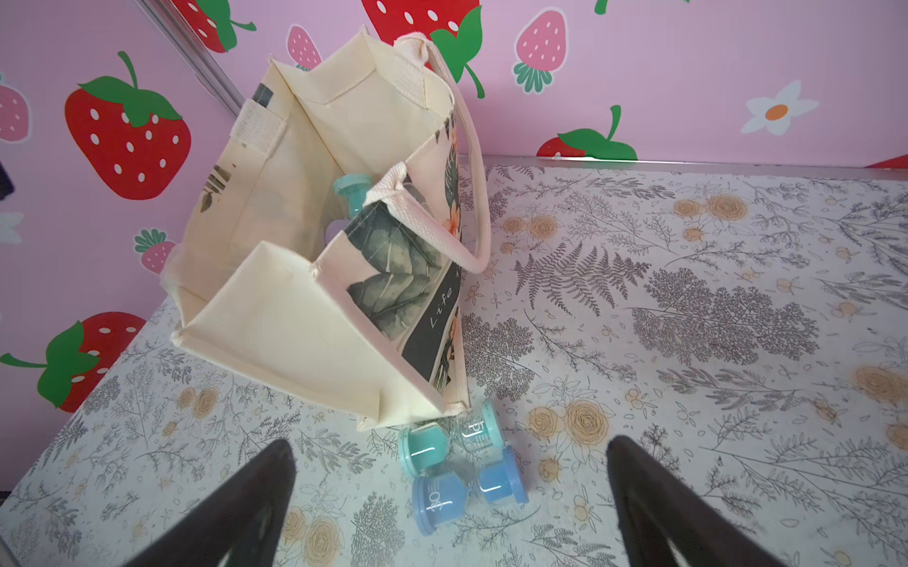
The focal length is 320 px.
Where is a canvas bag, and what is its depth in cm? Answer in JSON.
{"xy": [298, 313], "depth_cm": 21.7}
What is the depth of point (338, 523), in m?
0.328
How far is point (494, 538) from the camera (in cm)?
28.9
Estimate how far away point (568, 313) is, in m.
0.376
